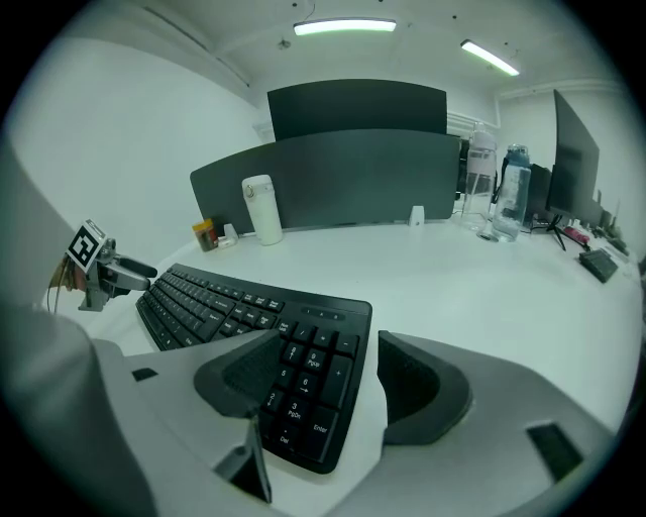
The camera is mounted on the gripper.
<question>Of the point at (369, 177) and the point at (225, 221), which is a longer way from the camera?</question>
<answer>The point at (225, 221).</answer>
<question>How far would I have to move to get from the point at (303, 316) to the point at (225, 221) in a straight line?</question>
<answer>18.3 inches.</answer>
<question>Distance of the point at (357, 167) from the lens?</question>
<answer>13.4 inches.</answer>
<question>Say the depth of the point at (362, 343).</question>
<answer>4.4 inches.</answer>
<question>Quick one: the point at (414, 158) or the point at (303, 316), which is farther out from the camera?</question>
<answer>The point at (414, 158).</answer>
